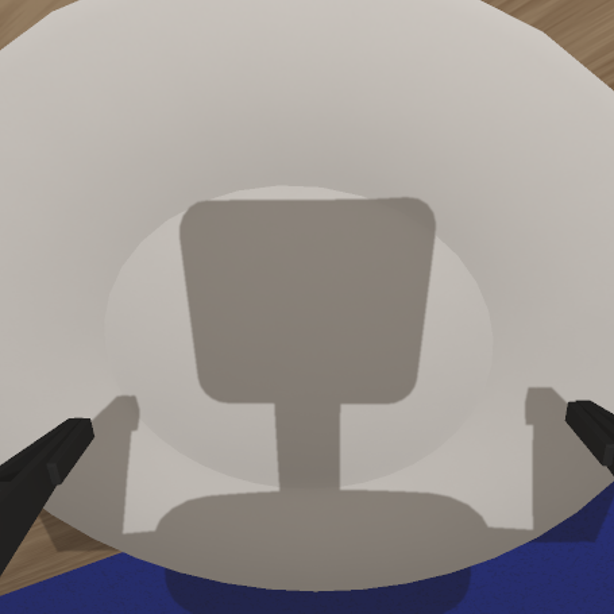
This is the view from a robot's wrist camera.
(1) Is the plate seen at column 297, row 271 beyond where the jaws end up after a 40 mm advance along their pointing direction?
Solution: no
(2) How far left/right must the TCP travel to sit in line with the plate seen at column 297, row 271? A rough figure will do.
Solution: left by 7 mm
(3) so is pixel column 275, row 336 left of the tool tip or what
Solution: yes
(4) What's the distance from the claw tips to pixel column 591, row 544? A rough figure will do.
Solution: around 145 mm
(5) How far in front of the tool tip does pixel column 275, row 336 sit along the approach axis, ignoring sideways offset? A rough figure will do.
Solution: around 25 mm
